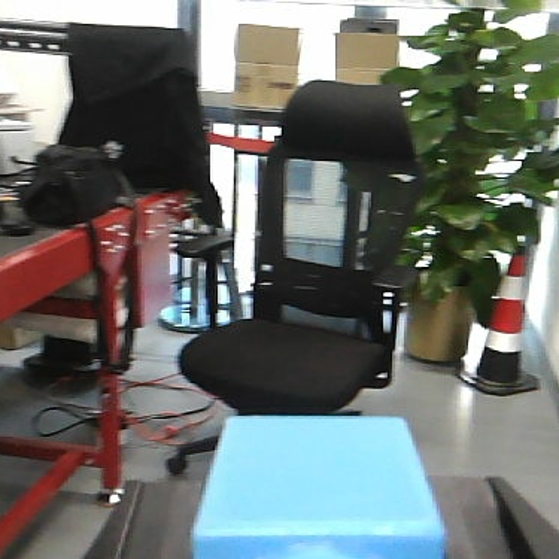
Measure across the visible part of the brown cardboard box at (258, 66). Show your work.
Physical span ≈ 23.4 cm
Endpoints: (237, 65), (297, 68)
Span in the image = sqrt((297 - 237)^2 + (68 - 65)^2) = 60 px
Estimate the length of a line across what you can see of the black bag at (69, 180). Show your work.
Physical span ≈ 17.1 cm
Endpoints: (54, 145), (86, 219)
Span in the image = sqrt((86 - 54)^2 + (219 - 145)^2) = 81 px
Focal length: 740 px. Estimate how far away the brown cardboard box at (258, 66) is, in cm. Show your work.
Distance from the camera = focal length * physical span / span in the image = 740 * 23.4 / 60 = 288.6 cm
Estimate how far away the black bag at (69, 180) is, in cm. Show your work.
Distance from the camera = focal length * physical span / span in the image = 740 * 17.1 / 81 = 156.2 cm
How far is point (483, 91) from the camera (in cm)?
258.3
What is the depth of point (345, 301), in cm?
211.4
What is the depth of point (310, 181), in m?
2.093
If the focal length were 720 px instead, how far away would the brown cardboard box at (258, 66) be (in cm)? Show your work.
Distance from the camera = focal length * physical span / span in the image = 720 * 23.4 / 60 = 280.8 cm
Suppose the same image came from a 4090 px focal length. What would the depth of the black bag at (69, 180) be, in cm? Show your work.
Distance from the camera = focal length * physical span / span in the image = 4090 * 17.1 / 81 = 863.4 cm
